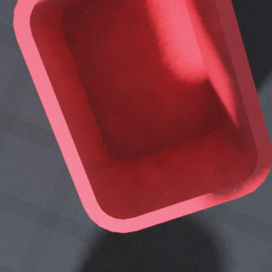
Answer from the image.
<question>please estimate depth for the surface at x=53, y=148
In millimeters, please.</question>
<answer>252mm</answer>
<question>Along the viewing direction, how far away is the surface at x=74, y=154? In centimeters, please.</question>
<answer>17.0cm</answer>
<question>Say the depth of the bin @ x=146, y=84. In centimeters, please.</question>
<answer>24.2cm</answer>
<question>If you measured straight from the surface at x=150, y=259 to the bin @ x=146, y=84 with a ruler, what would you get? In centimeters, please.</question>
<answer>10.0cm</answer>
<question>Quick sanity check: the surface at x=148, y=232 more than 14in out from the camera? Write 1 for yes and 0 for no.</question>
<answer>0</answer>
